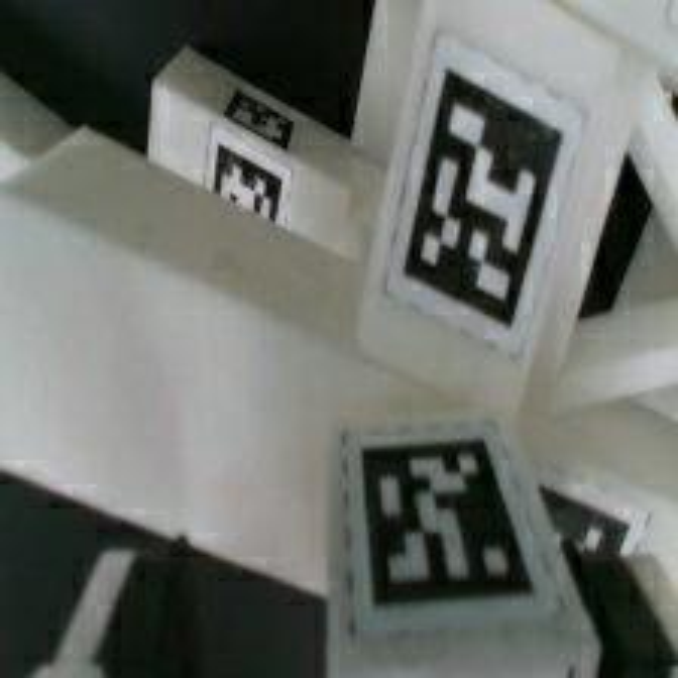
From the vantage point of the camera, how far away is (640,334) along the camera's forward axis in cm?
10.1

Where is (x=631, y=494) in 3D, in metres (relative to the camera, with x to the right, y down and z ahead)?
(0.056, 0.018, 0.094)

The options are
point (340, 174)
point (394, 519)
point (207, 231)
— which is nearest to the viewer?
point (394, 519)

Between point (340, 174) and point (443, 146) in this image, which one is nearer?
point (443, 146)

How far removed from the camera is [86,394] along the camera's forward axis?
8.6cm

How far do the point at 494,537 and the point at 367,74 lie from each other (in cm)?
12.6

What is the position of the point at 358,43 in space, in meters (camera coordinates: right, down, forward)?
(0.005, -0.058, 0.169)

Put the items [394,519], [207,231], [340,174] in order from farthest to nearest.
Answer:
1. [340,174]
2. [207,231]
3. [394,519]

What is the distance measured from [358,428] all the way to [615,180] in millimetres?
54

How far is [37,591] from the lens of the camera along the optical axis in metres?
0.215

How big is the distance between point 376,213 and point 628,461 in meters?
0.083

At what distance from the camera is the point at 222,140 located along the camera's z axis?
0.149m

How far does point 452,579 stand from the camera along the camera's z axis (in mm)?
62

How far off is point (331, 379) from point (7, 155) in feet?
0.389

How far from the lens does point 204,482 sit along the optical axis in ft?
0.295

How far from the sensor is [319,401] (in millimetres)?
87

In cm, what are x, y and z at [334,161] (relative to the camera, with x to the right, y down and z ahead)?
(-0.3, -3.3, 16.2)

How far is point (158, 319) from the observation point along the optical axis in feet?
0.272

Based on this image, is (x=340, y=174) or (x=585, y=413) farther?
(x=340, y=174)

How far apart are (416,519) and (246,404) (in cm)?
3.4

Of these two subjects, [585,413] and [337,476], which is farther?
[585,413]

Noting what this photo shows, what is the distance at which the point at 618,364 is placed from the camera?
9.8 cm

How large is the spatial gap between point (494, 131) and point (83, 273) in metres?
0.070
